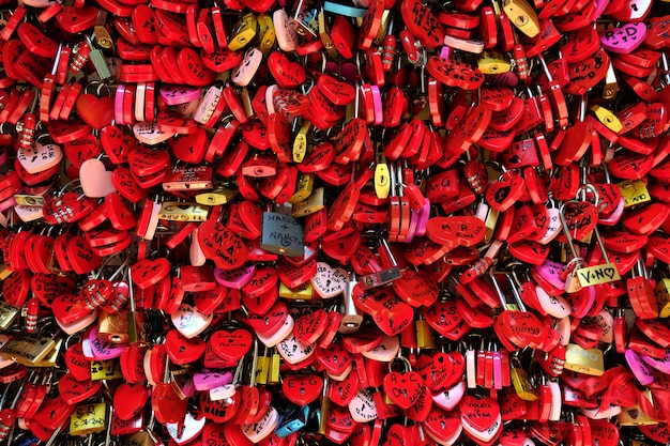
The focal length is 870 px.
- Depth reading at the pink padlock located at (623, 37)?
- about 0.809 meters
- Please report the distance between the lens and the red heart located at (456, 231).
- about 0.789 meters
- What is the Euclidean distance between the red heart located at (456, 231) and the gold padlock located at (183, 212)?
- about 0.253 meters
- Length of the straight line joining the pink heart located at (40, 157) and the padlock located at (282, 234)?
- about 0.238 meters
- distance from camera to the gold padlock located at (183, 212)?
- about 0.815 meters
